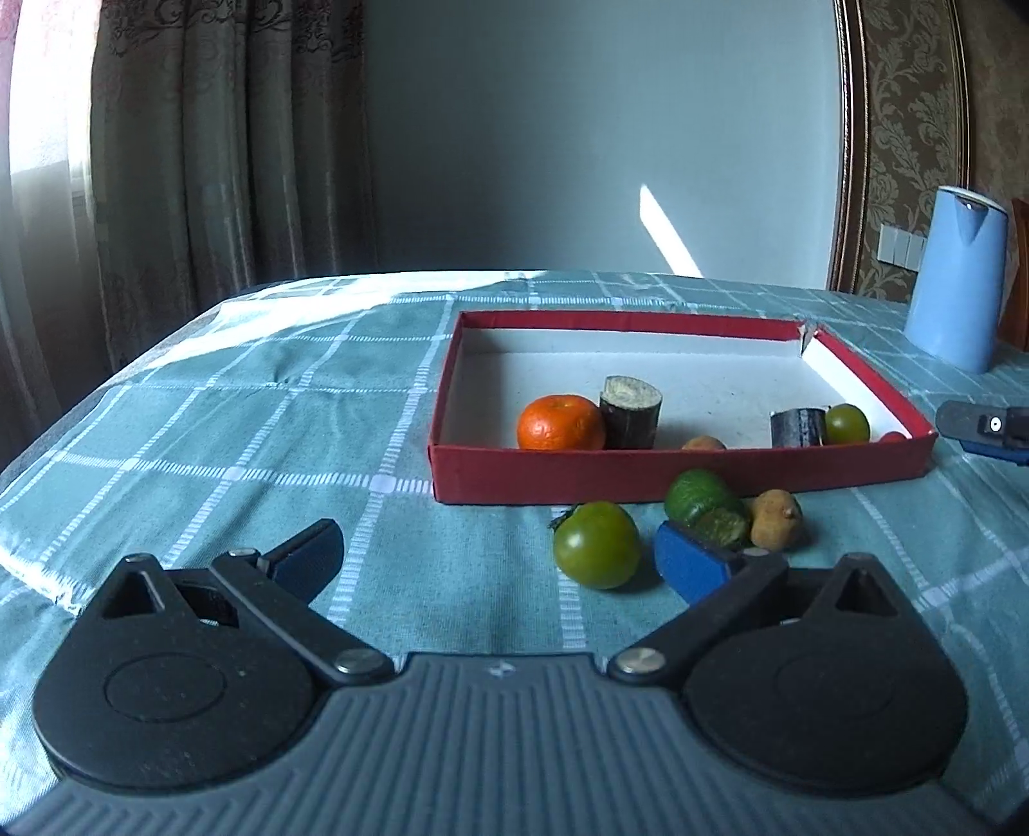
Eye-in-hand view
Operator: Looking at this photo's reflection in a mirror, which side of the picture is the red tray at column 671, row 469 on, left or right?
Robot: Left.
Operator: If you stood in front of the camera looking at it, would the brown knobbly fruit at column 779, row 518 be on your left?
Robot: Yes.
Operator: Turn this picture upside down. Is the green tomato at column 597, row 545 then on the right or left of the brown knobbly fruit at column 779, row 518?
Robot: Right.
